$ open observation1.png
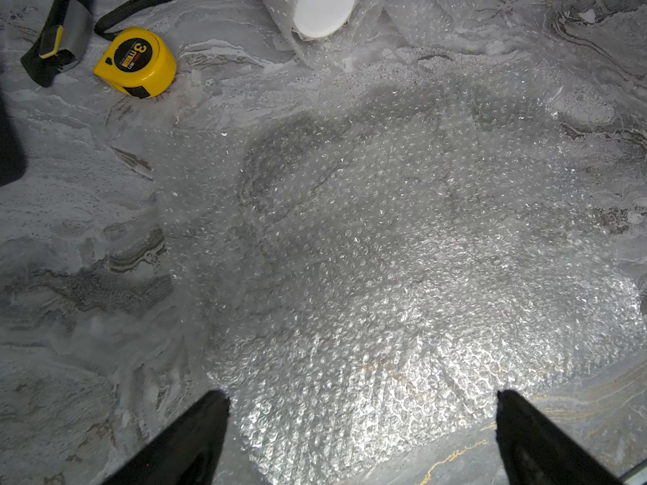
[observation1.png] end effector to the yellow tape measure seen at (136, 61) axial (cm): 24.9
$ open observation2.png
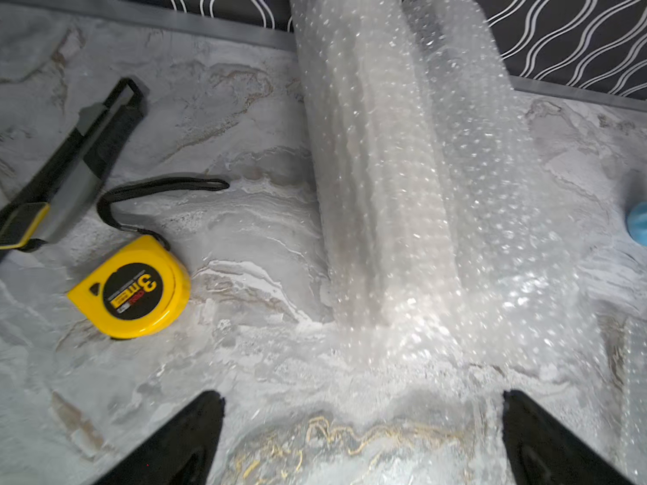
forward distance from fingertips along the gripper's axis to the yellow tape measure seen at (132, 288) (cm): 9.6
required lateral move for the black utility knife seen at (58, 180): left
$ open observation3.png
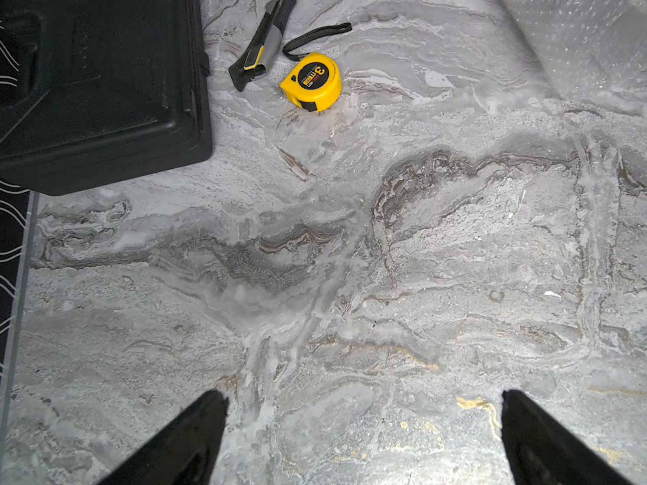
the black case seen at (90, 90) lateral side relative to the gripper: left
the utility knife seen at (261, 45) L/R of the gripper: left
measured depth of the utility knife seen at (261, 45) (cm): 34.2
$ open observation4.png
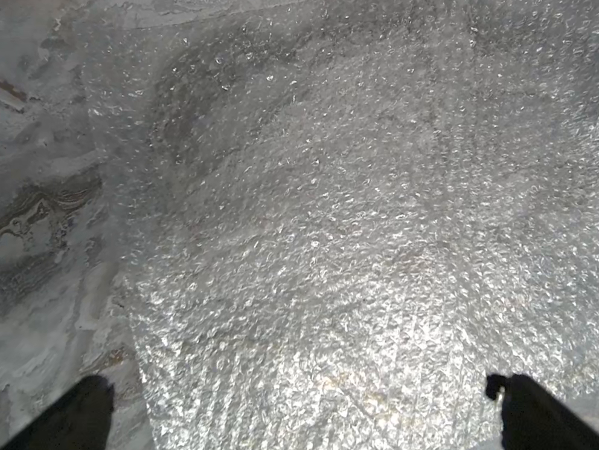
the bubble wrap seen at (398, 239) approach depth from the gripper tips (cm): 16.9
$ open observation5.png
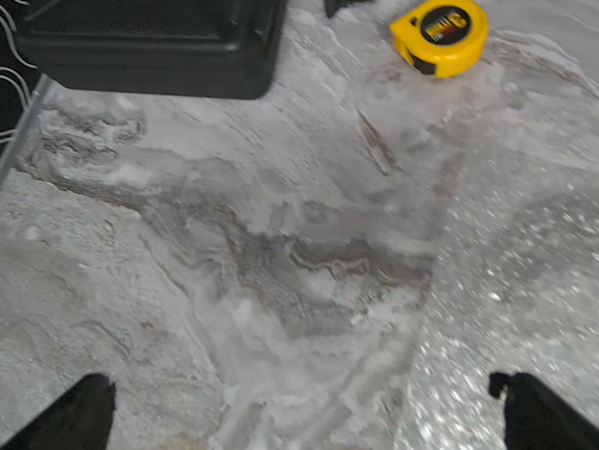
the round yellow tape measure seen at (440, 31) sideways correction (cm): 9.2 to the right
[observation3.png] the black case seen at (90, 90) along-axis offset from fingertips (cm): 25.9
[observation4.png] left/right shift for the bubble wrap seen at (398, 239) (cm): 6.0 to the right
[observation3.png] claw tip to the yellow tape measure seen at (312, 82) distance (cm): 32.0
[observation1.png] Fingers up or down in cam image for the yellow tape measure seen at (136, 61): up
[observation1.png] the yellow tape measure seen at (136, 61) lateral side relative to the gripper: left
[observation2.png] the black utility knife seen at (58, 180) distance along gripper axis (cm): 13.2
